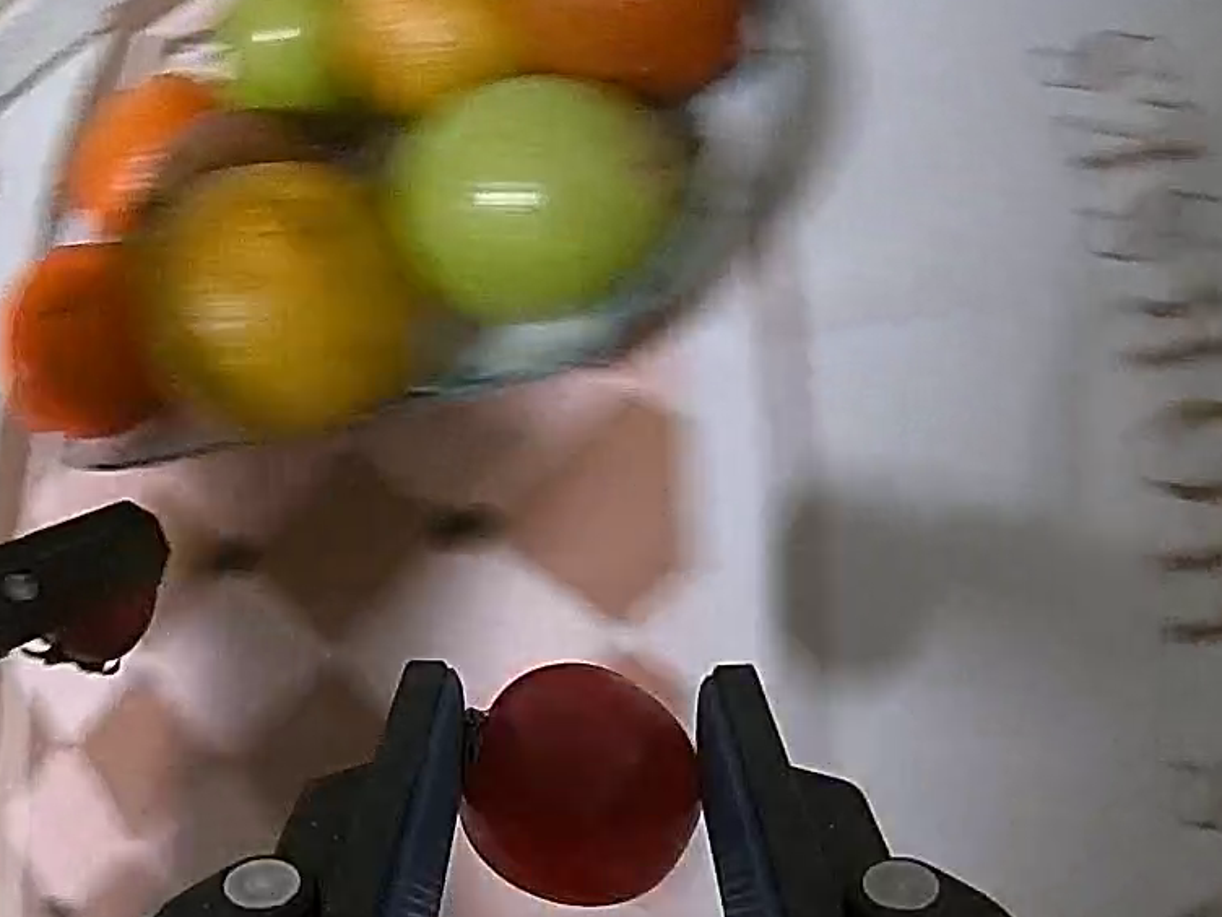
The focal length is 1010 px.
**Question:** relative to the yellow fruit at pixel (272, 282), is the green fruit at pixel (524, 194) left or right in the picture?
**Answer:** right

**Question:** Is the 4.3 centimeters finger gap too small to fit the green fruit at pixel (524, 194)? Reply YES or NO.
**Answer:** YES

